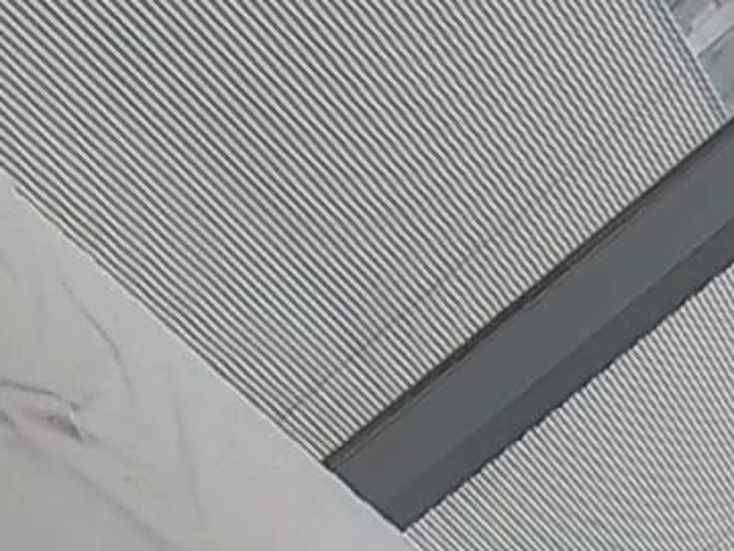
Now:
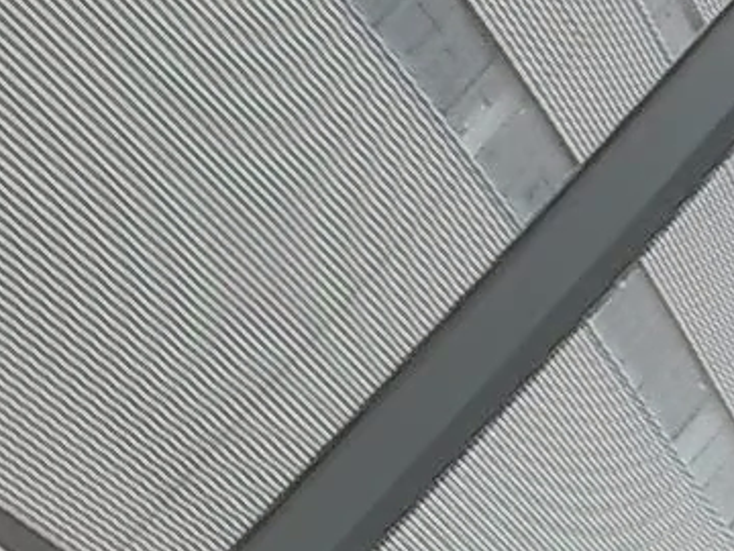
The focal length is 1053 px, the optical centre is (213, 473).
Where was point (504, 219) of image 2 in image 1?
[712, 110]
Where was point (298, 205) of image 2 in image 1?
[515, 53]
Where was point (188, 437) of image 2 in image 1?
[375, 276]
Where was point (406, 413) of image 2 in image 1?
[597, 283]
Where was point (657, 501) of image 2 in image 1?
out of view
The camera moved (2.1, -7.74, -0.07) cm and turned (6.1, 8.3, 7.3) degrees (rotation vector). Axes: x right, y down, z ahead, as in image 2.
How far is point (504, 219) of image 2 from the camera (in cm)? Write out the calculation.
In image 1: (712, 110)
Lens distortion: too large to triangulate
Estimated depth ≈ 150.5 cm
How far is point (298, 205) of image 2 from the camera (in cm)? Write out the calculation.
In image 1: (515, 53)
Lens distortion: too large to triangulate
Estimated depth ≈ 136.9 cm
